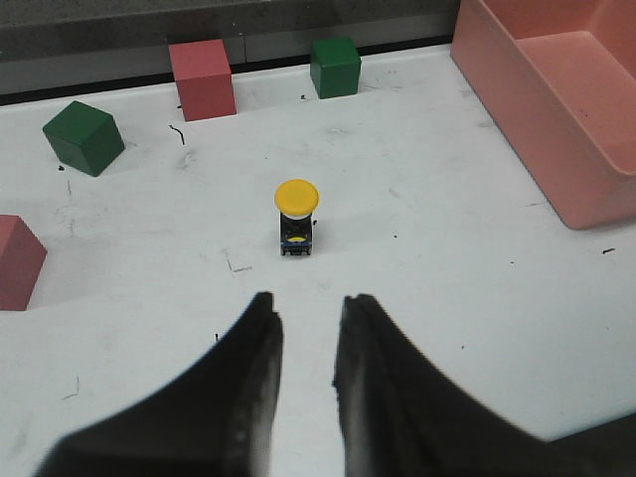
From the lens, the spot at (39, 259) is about 43.3 centimeters away.
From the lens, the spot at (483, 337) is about 42.1 centimeters away.
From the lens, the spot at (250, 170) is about 51.8 centimeters away.
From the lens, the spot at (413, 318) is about 42.7 centimeters away.
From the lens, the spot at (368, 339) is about 9.9 centimeters away.
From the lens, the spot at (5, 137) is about 52.6 centimeters away.
